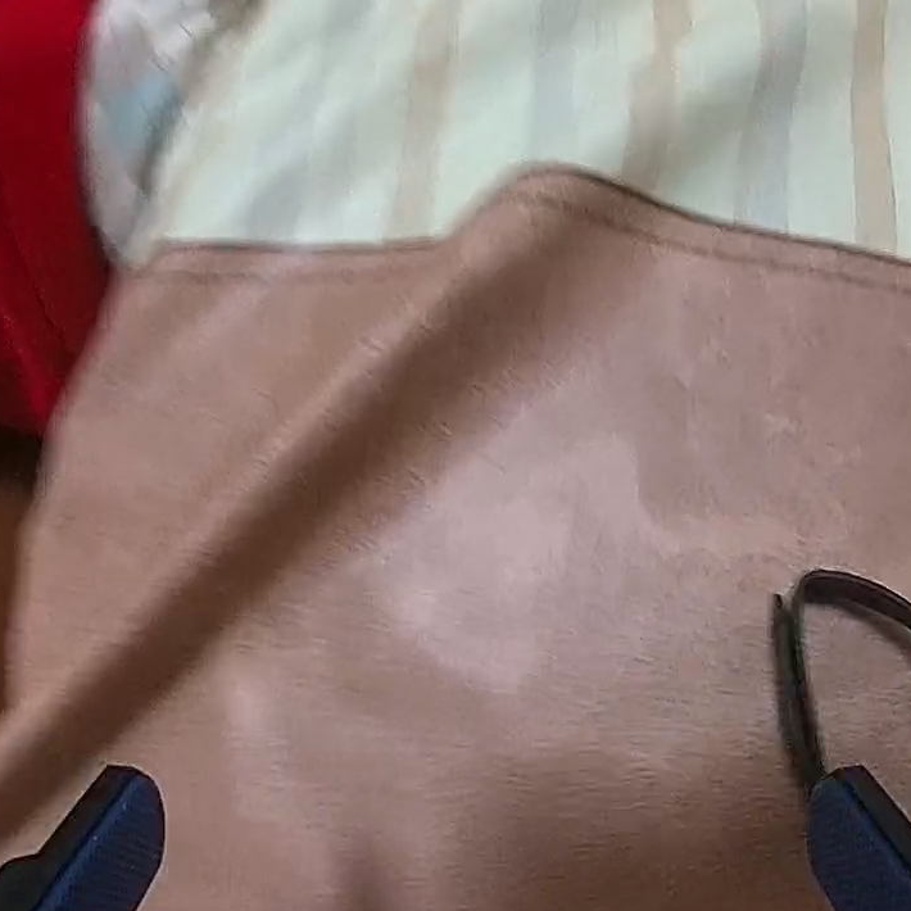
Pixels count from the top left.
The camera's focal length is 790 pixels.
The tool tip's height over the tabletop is 5.2 centimeters.
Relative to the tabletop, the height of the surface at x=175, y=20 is 1.6 centimeters.
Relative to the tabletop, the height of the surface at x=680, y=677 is 0.0 centimeters.
